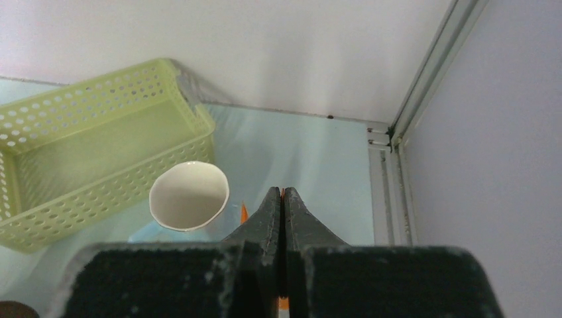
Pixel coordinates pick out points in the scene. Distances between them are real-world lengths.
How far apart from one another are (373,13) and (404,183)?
10.92 inches

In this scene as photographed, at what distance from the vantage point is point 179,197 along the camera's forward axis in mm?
322

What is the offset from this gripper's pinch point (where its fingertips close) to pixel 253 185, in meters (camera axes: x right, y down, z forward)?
(-0.045, 0.022, 0.287)

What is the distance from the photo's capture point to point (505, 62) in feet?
0.982

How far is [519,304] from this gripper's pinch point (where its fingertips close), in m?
0.252

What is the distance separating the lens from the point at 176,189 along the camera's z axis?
0.319 m

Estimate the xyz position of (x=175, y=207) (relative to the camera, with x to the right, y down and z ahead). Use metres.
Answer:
(-0.120, 0.052, 0.317)

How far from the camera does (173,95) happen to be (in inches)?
20.43

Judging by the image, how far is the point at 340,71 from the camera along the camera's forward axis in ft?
1.582

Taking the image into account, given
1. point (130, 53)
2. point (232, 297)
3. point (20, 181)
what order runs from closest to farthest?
point (232, 297) → point (20, 181) → point (130, 53)

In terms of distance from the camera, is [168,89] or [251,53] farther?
[168,89]

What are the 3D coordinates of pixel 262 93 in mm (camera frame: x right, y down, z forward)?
(-40, -126, 536)

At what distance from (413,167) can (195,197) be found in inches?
14.45

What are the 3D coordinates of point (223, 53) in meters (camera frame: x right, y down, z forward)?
(-0.100, -0.180, 0.479)

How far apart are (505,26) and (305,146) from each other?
301mm

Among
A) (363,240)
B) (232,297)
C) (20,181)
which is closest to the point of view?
(232,297)

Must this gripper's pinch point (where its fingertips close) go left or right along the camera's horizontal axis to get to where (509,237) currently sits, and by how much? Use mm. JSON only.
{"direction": "right", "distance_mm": 213}

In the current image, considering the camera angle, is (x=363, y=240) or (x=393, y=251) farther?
(x=363, y=240)

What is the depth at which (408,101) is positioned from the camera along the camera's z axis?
49.8 centimetres

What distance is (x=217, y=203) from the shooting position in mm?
333

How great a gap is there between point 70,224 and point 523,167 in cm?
50.9

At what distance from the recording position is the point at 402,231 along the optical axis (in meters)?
0.433

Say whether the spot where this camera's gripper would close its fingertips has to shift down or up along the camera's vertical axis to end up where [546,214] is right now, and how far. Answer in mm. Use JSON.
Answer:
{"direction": "down", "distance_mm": 27}

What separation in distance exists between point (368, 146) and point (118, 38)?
471 millimetres

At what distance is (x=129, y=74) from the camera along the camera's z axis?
47.4 centimetres

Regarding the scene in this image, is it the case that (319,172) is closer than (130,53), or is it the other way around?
(319,172)

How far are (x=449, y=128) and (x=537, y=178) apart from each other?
166mm
